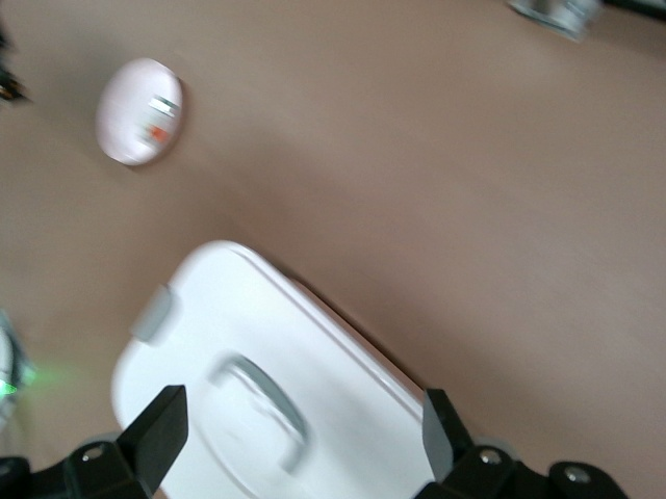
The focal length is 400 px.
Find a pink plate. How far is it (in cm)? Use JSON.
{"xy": [142, 109], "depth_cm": 72.5}
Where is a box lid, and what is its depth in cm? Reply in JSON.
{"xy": [208, 301], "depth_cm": 40.3}
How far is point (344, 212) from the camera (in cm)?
52.7
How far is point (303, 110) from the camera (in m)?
0.582
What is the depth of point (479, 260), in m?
0.449
